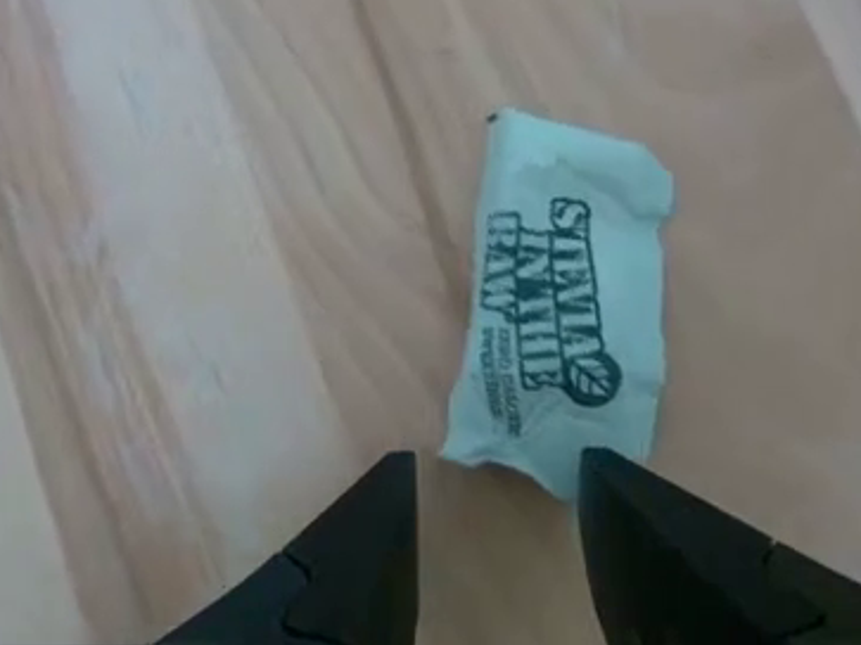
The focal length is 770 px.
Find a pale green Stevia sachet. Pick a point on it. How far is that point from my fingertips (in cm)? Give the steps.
Where the fingertips would meet: pixel (492, 474), depth: about 11.0 cm
Pale green Stevia sachet: pixel (560, 335), depth: about 11.9 cm
Forward = object depth - fingertip depth = 11.9 - 11.0 = 0.9 cm
Right of the fingertips: about 1.2 cm
Down from the fingertips: about -2.0 cm
Total distance = sqrt(forward^2 + right^2 + down^2) = sqrt(0.9^2 + 1.2^2 + (-2.0)^2) = 2.5 cm
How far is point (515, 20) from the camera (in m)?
0.13
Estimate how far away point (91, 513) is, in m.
0.12
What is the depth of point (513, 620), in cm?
11.6
